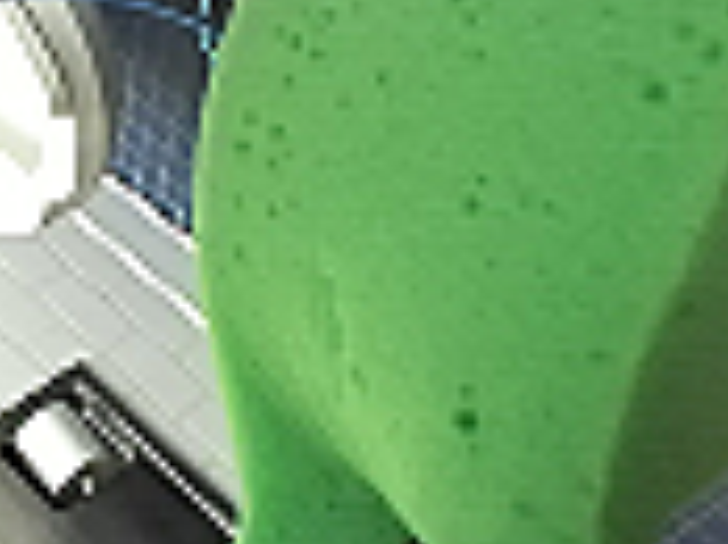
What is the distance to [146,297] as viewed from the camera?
3.992 ft

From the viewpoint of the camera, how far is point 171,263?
1.26 metres

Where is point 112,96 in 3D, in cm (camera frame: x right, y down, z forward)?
(-23.8, -16.7, 68.0)

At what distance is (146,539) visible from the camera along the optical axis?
0.99 meters

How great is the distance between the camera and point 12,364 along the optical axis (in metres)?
1.09

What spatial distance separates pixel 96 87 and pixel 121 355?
23.38 inches

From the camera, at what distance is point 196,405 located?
1.12m

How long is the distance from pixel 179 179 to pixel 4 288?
0.33 m

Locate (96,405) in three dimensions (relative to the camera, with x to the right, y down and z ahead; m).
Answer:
(-0.393, 0.196, 1.072)

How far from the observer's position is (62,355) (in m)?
1.12

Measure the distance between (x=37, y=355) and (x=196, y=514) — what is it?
1.143ft

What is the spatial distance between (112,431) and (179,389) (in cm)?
11.5

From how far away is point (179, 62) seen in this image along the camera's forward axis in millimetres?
1070

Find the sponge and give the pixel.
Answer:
(548,221)

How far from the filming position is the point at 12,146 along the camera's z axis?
0.77 metres
